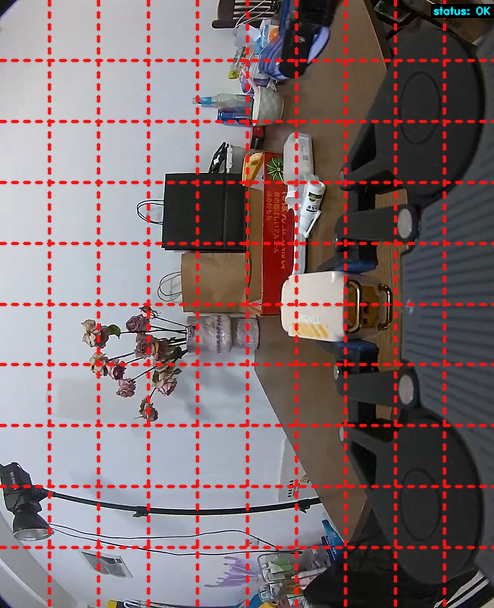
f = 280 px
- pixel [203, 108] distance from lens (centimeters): 89.9
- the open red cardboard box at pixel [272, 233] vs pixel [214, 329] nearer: open red cardboard box at pixel [272, 233]
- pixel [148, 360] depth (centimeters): 99.3
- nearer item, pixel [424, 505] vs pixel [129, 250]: pixel [424, 505]
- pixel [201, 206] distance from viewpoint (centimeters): 85.7
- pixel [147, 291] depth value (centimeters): 97.5
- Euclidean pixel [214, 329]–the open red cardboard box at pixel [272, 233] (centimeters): 47.3
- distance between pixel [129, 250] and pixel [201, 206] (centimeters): 31.7
